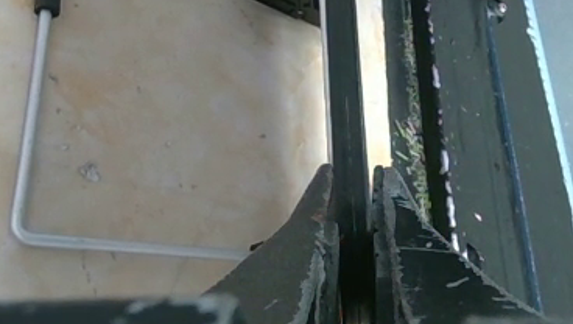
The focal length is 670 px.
From the look of it, the point at <97, 91> is thirty centimetres from the camera.
Depth-wise, the point at <427, 21> exceeds the point at <50, 89> by seventeen centimetres.
Looking through the camera, the point at <235, 159> is about thirty-three centimetres away.
The depth at the point at <52, 142> is twenty-eight centimetres.
The depth of the point at <514, 276> is nine centimetres.
